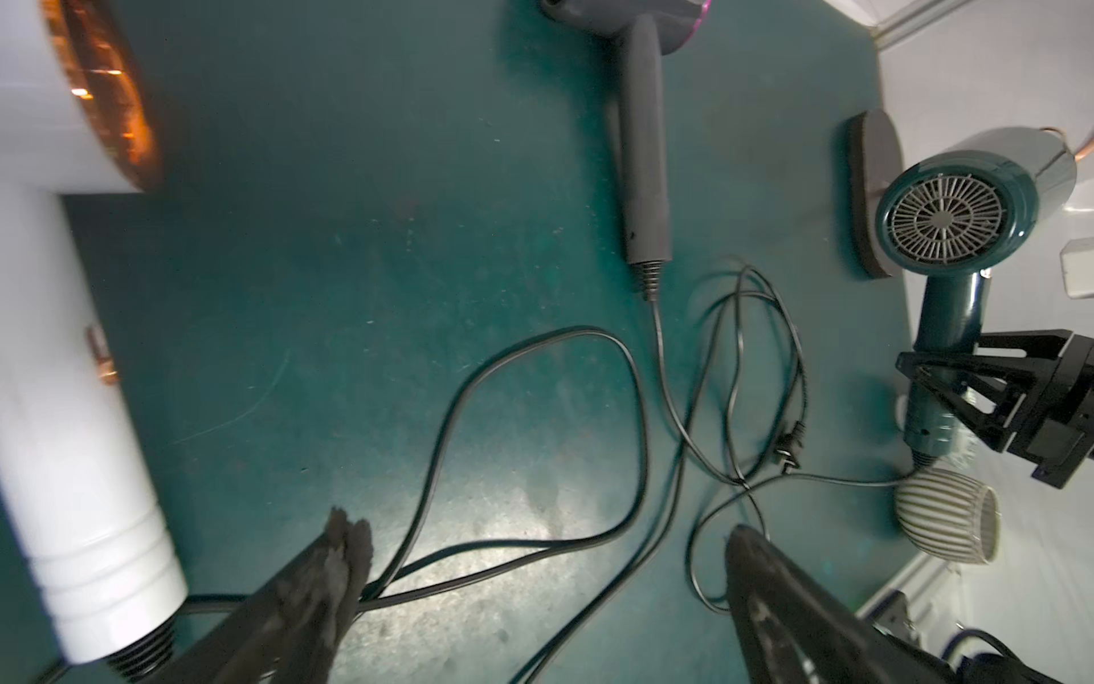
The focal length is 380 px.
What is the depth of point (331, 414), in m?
0.205
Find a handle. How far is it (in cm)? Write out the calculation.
Location: (647, 233)
Endpoints: (621, 140), (664, 138)
Span in the image = sqrt((664 - 621)**2 + (140 - 138)**2) = 43 px
Actual span ~ 3.1 cm
Distance = focal length * actual span / span in the image = 380 * 3.1 / 43 = 27.4 cm
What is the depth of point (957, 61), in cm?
54.1
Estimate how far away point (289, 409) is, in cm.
19.6
